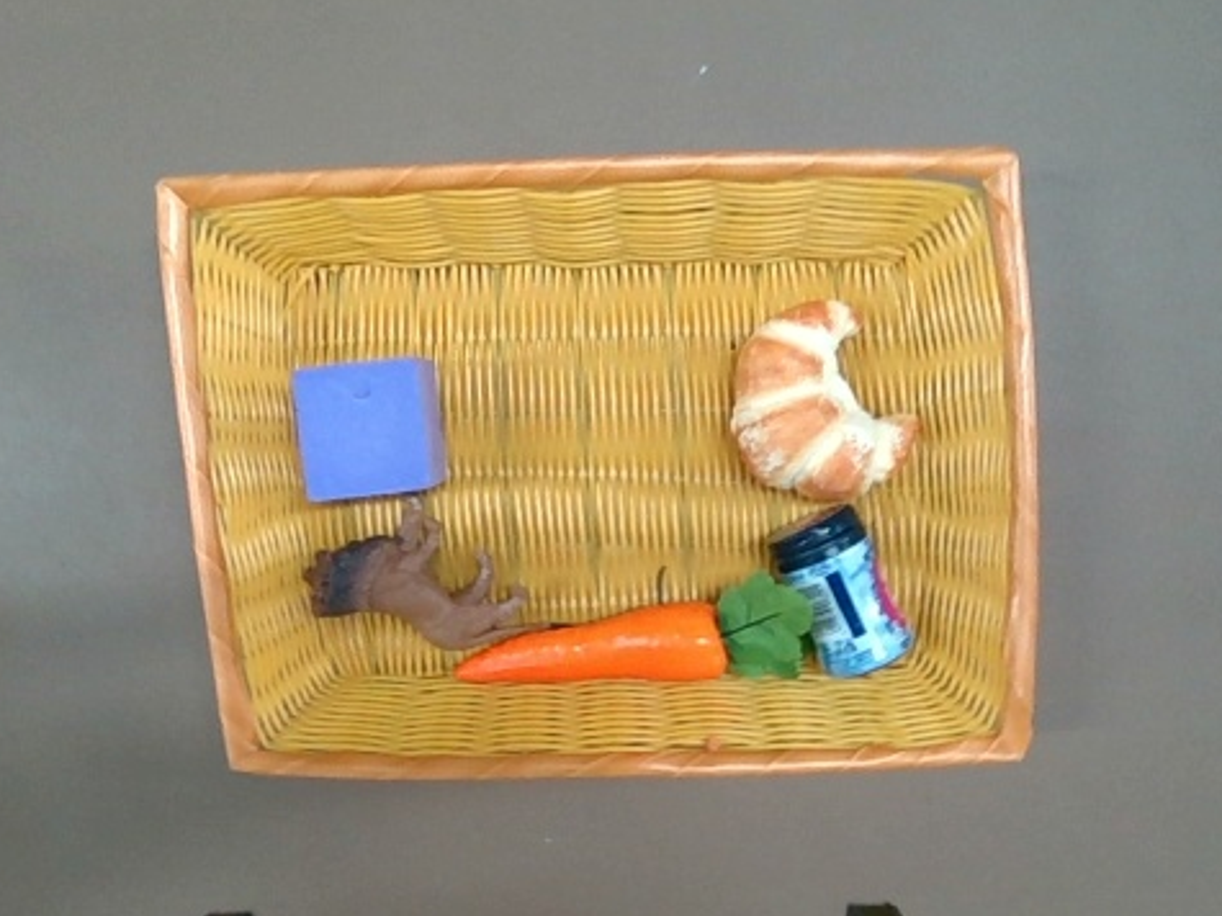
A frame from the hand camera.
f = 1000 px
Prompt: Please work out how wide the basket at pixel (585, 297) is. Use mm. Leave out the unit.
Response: 394

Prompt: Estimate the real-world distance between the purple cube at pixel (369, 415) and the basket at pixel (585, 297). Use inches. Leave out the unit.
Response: 5.1

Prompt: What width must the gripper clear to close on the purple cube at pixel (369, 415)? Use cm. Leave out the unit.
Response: 6.6

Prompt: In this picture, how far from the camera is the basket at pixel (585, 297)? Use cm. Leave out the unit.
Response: 51.3

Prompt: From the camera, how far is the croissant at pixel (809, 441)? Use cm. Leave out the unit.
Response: 48.1

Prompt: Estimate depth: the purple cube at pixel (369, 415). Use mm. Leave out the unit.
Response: 465

